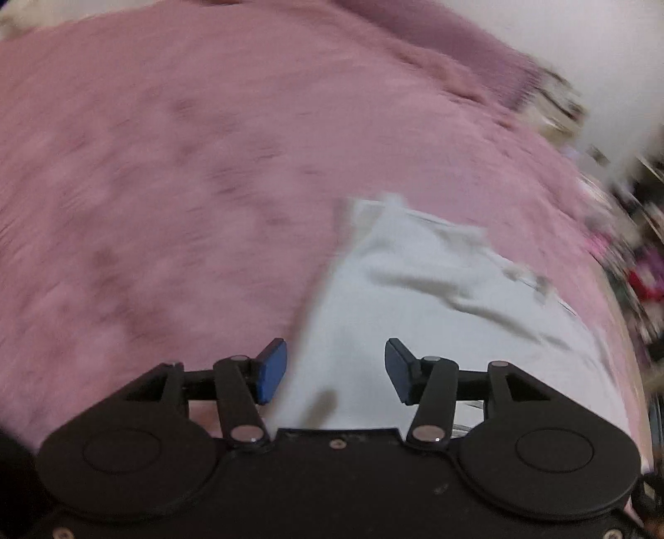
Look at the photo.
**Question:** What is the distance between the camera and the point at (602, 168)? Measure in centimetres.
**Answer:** Estimated at 178.3 cm.

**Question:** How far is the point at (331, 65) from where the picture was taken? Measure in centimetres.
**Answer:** 71.6 cm, roughly.

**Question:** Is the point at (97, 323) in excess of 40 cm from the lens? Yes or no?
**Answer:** No.

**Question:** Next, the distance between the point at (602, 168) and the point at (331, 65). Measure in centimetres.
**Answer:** Looks like 241.0 cm.

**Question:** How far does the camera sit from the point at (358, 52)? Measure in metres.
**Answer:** It's about 1.021 m away.

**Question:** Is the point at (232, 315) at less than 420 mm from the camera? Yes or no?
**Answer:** Yes.

